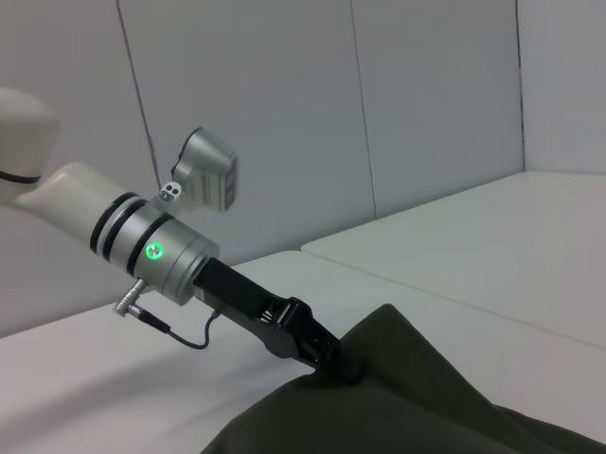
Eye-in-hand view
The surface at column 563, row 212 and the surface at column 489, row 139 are 30.3 cm apart.
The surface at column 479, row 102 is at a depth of 114.8 cm.
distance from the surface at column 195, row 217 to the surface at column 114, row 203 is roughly 43.1 cm
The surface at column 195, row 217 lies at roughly 89.7 cm from the camera.
